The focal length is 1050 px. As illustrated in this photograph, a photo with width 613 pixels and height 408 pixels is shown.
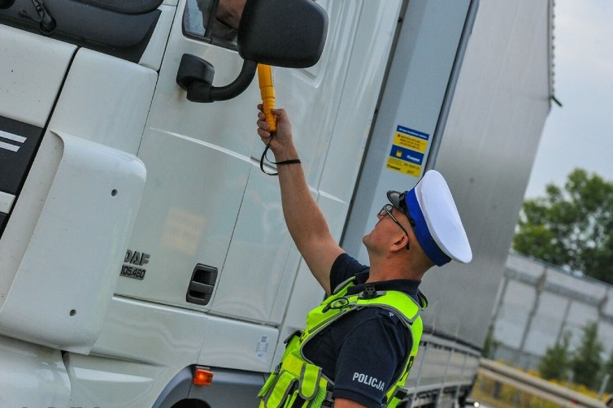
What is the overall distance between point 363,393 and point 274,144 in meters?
1.08

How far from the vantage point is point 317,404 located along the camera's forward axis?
331cm

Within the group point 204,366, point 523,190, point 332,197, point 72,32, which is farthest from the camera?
point 523,190

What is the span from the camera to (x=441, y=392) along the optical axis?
25.8 ft

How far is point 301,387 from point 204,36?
115 centimetres

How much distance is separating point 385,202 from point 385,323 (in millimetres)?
1692

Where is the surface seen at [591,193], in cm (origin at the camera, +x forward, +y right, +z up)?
(7504, 2025, 72)

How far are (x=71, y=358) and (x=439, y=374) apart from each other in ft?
15.2

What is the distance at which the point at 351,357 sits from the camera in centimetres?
309

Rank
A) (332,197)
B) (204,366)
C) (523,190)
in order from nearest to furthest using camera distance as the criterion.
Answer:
(204,366)
(332,197)
(523,190)

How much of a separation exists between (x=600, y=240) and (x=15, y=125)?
74179 millimetres

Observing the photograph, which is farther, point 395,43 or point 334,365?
point 395,43

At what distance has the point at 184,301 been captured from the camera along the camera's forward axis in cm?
352

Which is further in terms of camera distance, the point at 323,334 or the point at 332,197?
the point at 332,197

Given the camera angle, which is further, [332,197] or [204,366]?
[332,197]

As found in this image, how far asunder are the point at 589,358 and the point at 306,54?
96.0 ft

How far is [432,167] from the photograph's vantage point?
5145mm

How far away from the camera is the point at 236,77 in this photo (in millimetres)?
3392

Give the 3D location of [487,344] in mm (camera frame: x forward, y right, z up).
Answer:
(31206, 5352, -4149)

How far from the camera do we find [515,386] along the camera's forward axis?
860 inches

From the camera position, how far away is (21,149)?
9.53ft

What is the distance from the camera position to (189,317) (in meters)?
3.57

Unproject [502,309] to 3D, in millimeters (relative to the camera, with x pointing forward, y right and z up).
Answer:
(31870, 5931, -3180)
